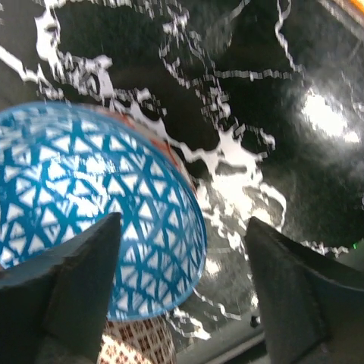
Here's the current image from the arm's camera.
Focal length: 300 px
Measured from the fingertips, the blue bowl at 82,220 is 7.3 cm away.
